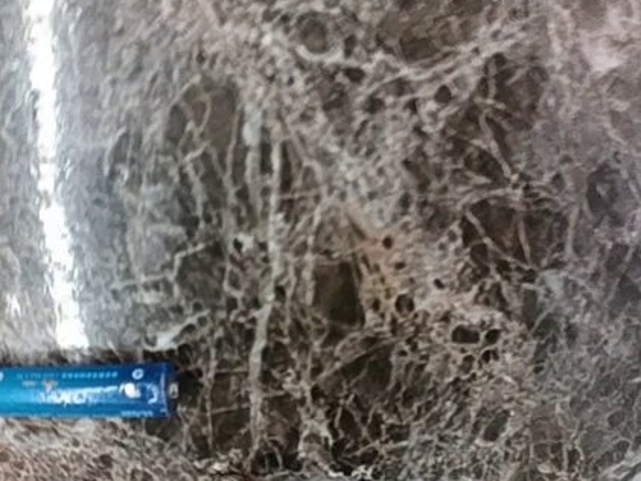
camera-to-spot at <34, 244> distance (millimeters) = 91
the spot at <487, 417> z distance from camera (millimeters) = 101
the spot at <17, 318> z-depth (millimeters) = 93
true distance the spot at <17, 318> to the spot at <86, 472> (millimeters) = 38
